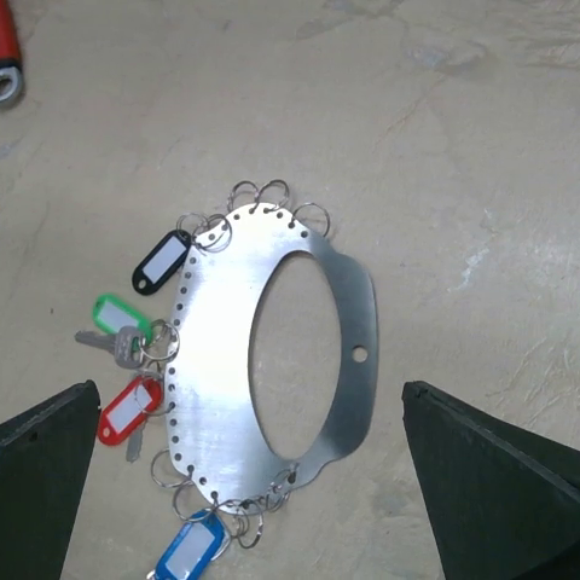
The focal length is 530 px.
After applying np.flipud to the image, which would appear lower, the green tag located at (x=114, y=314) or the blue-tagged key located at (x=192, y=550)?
the green tag
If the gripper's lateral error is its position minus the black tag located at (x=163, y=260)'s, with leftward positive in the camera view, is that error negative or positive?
negative
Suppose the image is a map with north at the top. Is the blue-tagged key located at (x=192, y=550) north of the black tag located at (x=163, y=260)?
no
